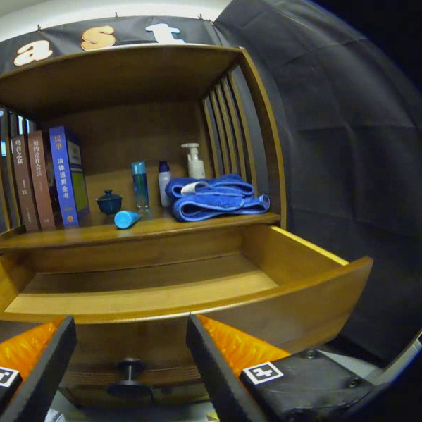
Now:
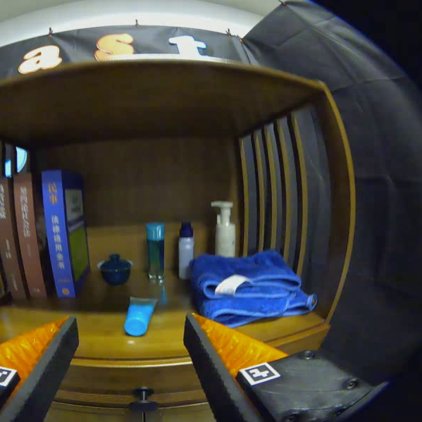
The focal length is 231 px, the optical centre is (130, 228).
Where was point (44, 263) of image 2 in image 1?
[52, 196]
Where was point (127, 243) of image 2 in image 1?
[118, 184]
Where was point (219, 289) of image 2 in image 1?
[184, 190]
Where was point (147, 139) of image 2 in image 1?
[129, 104]
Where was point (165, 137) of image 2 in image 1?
[143, 102]
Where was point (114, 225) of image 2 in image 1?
[108, 173]
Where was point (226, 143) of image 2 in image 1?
[192, 103]
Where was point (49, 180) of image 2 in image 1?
[55, 133]
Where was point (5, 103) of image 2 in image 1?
[16, 84]
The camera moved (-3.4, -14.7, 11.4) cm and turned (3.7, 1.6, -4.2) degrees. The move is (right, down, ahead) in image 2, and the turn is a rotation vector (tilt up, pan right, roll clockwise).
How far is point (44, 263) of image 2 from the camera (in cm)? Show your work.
In image 1: (52, 196)
Lens distortion: too large to triangulate
Depth by eye ≈ 43.3 cm
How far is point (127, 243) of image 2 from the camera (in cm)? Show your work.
In image 1: (118, 184)
Lens distortion: too large to triangulate
Depth by eye ≈ 59.6 cm
